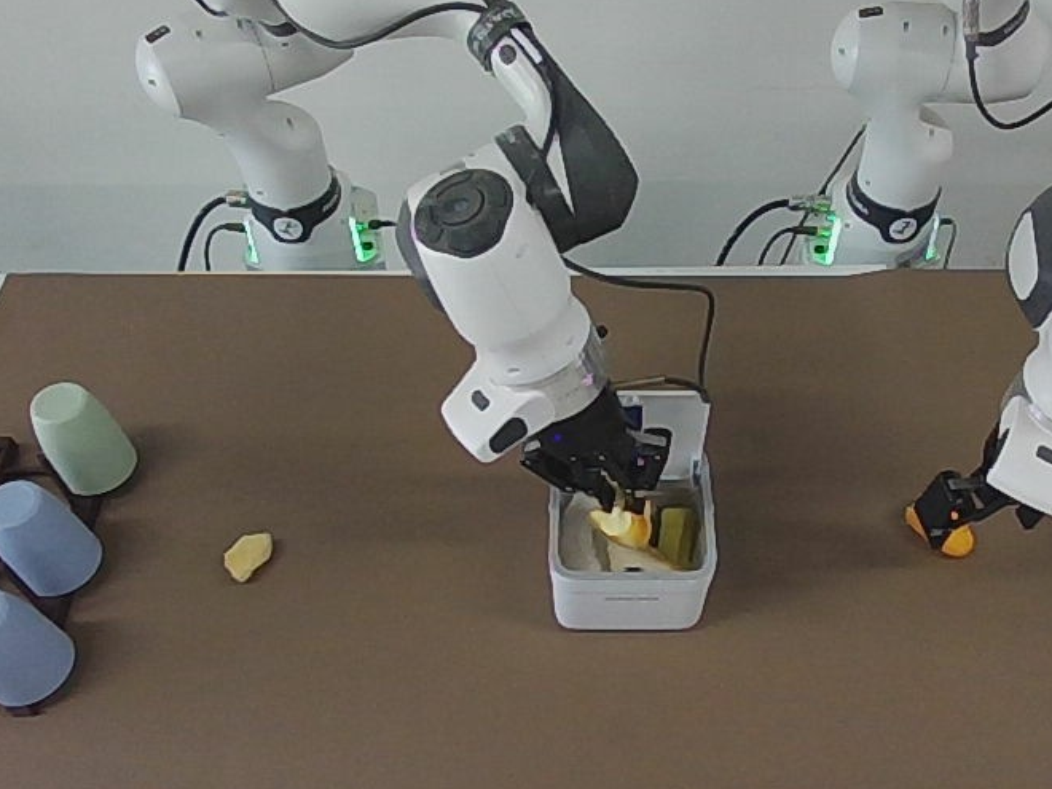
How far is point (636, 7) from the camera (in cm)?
162.2
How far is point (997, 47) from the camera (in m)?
1.083
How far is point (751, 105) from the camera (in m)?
1.783
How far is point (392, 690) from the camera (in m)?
0.914
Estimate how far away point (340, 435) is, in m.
1.085
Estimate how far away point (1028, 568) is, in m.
1.001
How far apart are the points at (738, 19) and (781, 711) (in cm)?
123.1
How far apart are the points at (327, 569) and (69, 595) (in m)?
0.243
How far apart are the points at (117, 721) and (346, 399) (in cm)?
41.0
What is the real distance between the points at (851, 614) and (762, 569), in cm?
9.8
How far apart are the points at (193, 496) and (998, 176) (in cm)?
163.1
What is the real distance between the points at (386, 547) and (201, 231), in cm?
69.0
